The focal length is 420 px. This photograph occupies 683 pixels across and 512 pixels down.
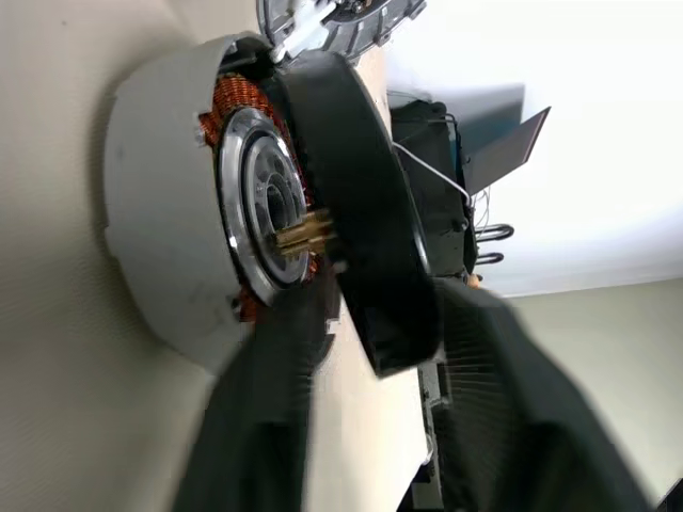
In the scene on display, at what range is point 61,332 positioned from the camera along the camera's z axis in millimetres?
75

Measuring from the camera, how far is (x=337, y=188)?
0.276ft

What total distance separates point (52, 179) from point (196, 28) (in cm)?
8.5

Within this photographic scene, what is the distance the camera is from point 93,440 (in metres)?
0.078

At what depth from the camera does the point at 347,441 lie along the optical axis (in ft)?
0.829

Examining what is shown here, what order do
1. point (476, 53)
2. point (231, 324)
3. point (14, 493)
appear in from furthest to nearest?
point (476, 53) → point (231, 324) → point (14, 493)

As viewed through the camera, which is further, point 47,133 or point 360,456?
point 360,456

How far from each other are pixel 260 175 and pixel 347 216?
0.120 feet

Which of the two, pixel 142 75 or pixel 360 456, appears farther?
pixel 360 456

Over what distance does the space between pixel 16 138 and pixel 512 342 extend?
0.092 meters

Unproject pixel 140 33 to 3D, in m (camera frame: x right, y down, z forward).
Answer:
(-0.054, -0.059, 0.109)

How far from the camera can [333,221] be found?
0.084 meters

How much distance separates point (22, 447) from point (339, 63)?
93 millimetres

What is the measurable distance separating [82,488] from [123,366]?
23 mm

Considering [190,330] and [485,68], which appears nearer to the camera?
[190,330]

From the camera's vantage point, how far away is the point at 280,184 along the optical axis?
4.88 inches

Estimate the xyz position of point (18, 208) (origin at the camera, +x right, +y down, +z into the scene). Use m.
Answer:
(-0.056, -0.008, 0.071)

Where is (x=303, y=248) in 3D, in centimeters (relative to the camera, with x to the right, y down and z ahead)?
(-1.0, -0.2, 10.7)

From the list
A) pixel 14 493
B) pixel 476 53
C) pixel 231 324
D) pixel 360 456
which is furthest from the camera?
pixel 476 53

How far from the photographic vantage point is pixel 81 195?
8.5cm

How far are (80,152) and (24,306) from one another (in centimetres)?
3.5

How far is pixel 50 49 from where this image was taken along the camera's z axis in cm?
8.2

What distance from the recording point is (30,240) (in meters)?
0.072
